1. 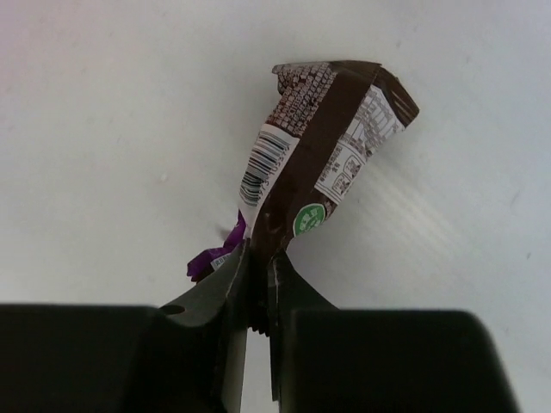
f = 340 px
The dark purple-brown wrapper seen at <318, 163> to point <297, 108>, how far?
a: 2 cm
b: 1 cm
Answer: a
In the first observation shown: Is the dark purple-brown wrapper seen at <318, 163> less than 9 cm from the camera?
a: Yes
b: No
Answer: b
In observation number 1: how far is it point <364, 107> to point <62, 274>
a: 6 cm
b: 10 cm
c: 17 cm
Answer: c
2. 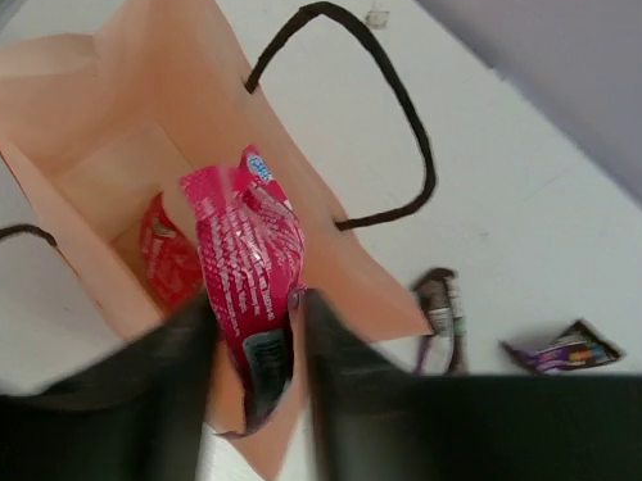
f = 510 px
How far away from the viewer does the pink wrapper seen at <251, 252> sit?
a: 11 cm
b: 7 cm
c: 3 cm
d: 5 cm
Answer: a
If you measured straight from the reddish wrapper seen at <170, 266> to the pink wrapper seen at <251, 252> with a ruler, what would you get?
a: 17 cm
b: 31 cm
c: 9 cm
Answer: b
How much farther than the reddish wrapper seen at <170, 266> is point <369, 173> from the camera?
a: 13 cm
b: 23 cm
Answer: a
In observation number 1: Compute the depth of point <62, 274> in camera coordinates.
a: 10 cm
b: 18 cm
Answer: b
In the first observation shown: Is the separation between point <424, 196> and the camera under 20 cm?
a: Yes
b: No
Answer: a
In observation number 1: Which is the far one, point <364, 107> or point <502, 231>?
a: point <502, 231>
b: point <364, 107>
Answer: a
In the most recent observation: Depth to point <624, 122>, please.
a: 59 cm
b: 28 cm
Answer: a
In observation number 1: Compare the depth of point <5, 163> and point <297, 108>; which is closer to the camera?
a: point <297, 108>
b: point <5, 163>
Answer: a
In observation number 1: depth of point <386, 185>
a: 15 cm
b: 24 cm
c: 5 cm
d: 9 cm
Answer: a
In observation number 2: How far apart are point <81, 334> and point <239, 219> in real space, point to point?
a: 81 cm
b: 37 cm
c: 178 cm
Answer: b
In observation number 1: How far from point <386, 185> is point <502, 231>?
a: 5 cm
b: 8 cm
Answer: a
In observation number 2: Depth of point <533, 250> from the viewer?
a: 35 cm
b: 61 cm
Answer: b
